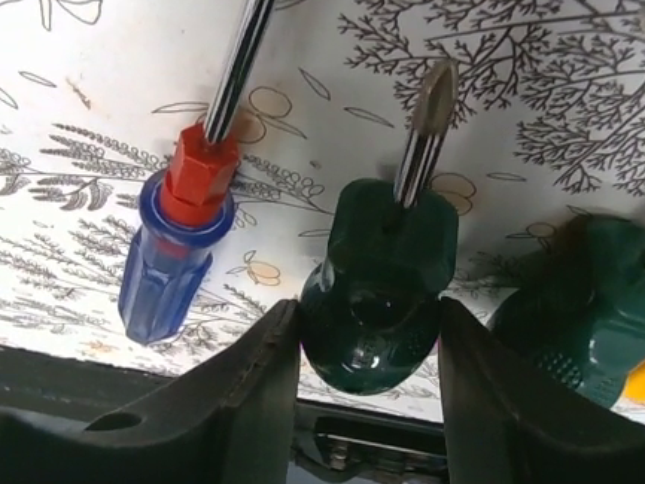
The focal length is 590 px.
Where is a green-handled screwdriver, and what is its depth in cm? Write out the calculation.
Location: (370, 298)
Edges: (335, 210), (456, 241)
Size in the image = sqrt((456 - 335)**2 + (241 - 210)**2) = 125 px
Real size ~ 2.6 cm
Distance = focal length * real size / size in the image = 590 * 2.6 / 125 = 12.3 cm
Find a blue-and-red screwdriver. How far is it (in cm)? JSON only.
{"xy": [188, 209], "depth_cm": 12.1}
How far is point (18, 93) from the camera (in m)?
0.125
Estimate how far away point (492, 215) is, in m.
0.131
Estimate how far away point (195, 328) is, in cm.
21.9
